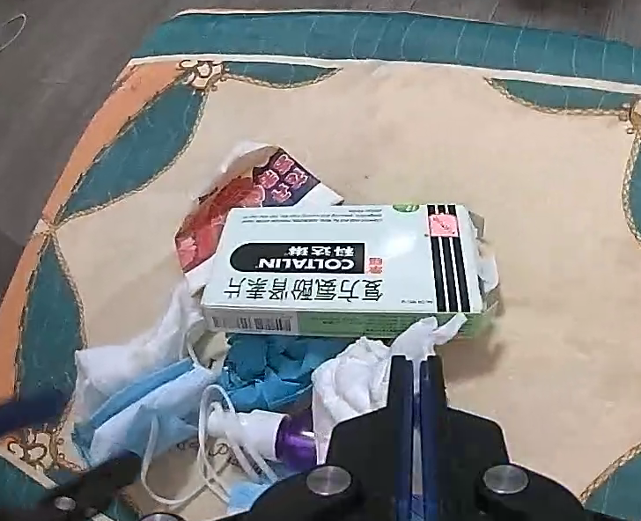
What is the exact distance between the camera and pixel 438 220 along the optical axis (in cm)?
26.7

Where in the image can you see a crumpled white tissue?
[366,374]

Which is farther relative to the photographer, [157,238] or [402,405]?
[157,238]

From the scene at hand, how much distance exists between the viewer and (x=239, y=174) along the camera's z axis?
0.318 meters

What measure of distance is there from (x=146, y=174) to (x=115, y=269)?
0.074m

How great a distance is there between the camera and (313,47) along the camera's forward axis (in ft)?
1.211

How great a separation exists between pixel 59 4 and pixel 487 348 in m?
1.266

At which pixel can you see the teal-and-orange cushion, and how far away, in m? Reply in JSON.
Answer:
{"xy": [600, 198], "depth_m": 0.261}

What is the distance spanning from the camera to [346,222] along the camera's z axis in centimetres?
27.2

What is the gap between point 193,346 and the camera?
295mm

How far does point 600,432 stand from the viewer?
21.3 centimetres

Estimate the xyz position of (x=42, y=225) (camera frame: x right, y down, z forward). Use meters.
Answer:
(-0.221, -0.025, 0.389)

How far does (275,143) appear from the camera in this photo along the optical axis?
35.0 centimetres

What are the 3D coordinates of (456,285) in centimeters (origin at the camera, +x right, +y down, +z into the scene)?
(6.1, 1.1, 23.9)

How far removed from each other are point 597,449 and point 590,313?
0.221 feet

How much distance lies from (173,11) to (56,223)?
0.653m

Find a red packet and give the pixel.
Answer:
(247, 207)

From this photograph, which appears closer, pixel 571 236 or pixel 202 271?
pixel 571 236

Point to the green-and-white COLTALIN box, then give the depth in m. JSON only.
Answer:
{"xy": [349, 282], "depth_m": 0.244}

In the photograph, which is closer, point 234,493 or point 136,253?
point 234,493

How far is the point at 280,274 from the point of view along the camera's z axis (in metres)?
0.250
